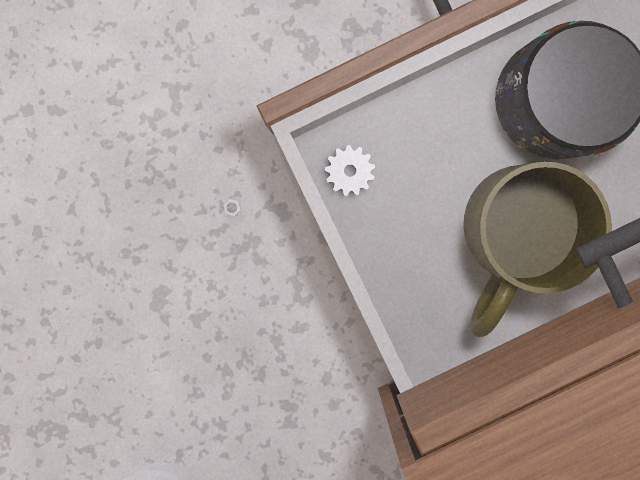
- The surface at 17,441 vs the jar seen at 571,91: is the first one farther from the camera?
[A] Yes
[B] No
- A
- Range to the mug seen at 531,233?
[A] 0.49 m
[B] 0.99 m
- B
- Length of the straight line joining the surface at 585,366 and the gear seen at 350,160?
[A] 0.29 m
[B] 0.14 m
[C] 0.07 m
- A
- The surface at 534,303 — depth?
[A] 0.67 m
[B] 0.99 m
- B
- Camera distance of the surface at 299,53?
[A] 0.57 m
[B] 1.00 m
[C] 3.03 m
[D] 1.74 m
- B
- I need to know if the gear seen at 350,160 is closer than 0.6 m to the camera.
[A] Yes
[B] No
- B
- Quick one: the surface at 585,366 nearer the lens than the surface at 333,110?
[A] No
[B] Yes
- B
